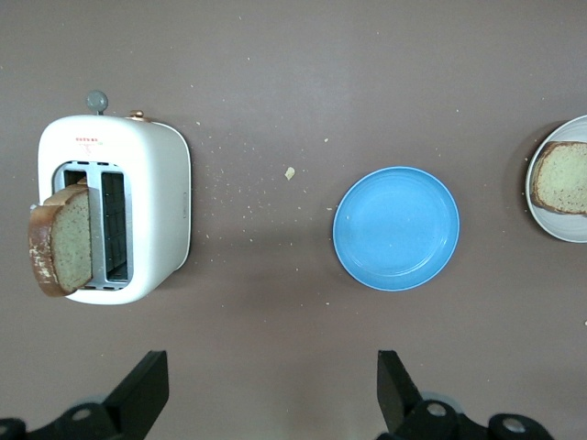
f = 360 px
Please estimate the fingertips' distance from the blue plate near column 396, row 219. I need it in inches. 17.5
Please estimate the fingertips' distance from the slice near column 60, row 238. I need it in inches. 11.6
